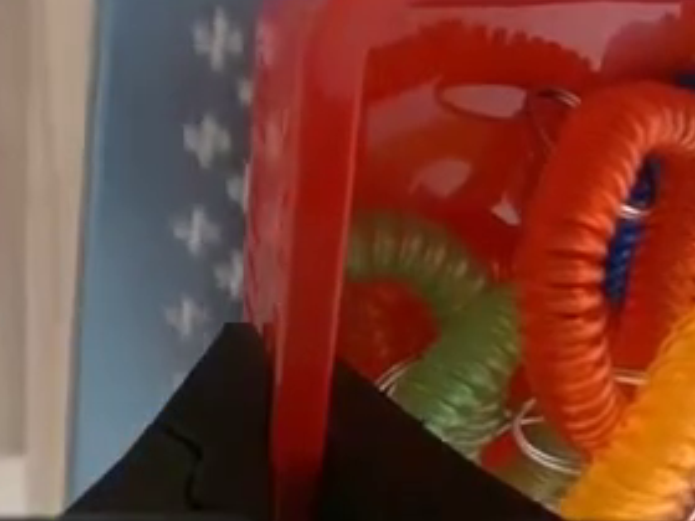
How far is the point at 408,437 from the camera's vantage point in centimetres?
7.6

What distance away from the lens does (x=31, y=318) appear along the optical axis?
0.288 metres

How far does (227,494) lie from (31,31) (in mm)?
228

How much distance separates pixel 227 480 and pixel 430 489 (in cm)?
1.6

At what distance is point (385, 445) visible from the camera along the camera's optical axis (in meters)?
0.074

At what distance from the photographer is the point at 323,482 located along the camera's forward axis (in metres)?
0.075

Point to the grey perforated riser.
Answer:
[157, 140]

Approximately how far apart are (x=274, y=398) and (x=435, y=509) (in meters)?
0.019

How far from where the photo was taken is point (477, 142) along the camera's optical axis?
14.2 centimetres

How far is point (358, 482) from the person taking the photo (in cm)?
6.8

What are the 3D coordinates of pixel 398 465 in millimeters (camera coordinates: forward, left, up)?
(70, -4, -17)

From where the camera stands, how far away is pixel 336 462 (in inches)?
2.87

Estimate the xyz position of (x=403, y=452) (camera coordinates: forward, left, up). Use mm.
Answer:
(73, -4, -17)

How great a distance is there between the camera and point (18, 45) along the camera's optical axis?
24.8 centimetres
